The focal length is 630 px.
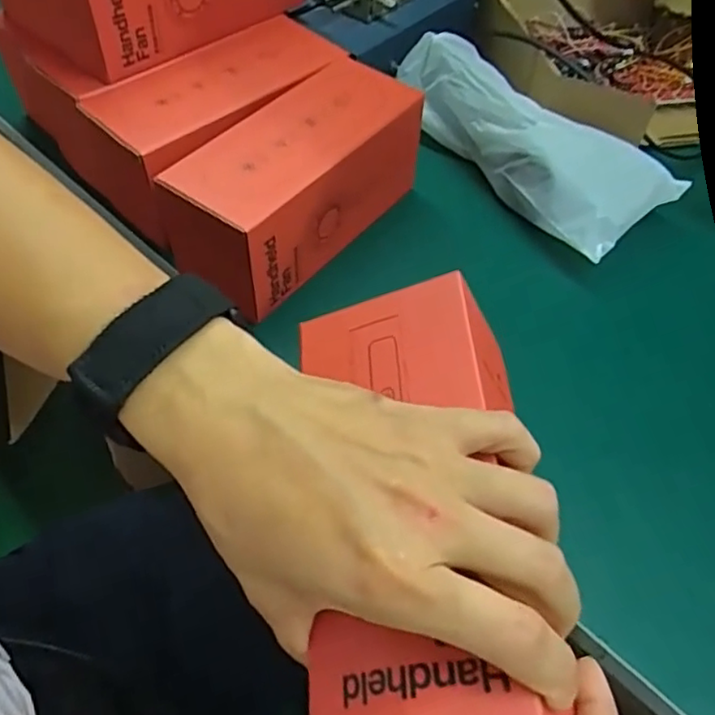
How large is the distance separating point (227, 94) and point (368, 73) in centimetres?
10.2

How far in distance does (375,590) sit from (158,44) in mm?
405

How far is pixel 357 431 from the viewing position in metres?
0.213

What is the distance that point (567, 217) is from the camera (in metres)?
0.433

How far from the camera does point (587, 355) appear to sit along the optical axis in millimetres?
423

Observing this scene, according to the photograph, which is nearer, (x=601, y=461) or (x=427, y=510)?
(x=427, y=510)

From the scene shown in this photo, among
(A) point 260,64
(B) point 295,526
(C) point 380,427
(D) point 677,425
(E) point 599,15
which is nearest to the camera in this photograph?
(B) point 295,526

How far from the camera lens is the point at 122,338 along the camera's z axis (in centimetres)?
20.8

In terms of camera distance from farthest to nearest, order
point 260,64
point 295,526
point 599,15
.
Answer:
1. point 599,15
2. point 260,64
3. point 295,526

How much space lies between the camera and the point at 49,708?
34.5cm

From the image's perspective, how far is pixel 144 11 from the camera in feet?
1.350

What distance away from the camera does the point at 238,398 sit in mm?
208

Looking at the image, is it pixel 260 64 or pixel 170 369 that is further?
pixel 260 64

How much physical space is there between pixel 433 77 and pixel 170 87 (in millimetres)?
206

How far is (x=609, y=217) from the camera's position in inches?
16.67

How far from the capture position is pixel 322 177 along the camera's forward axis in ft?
1.253

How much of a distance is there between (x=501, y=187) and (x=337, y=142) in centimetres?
15.3

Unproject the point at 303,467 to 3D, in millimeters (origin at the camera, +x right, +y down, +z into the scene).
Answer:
(-17, 35, 201)

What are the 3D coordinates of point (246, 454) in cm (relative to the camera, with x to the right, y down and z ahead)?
(-3.6, 3.1, 20.1)

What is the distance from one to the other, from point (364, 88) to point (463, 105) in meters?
0.089

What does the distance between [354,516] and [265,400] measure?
0.049m

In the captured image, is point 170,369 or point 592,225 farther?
point 592,225

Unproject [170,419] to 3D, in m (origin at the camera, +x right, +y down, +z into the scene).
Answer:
(-0.061, 0.020, 0.204)
